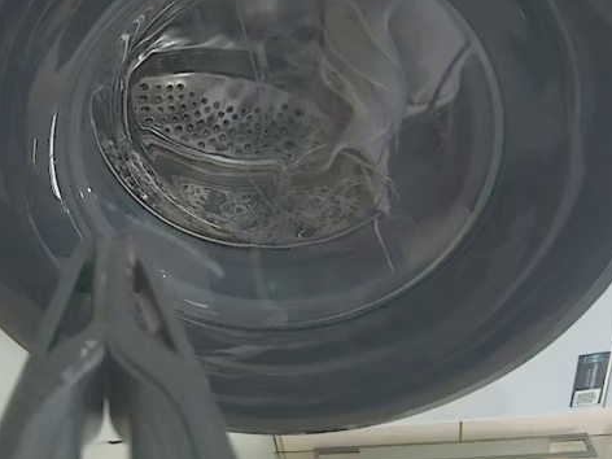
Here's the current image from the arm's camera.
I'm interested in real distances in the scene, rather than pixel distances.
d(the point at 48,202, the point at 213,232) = 0.149 metres
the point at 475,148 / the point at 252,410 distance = 0.277 metres
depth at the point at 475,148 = 0.460 metres
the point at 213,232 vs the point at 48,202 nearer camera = The point at 48,202
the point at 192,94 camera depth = 0.466 metres
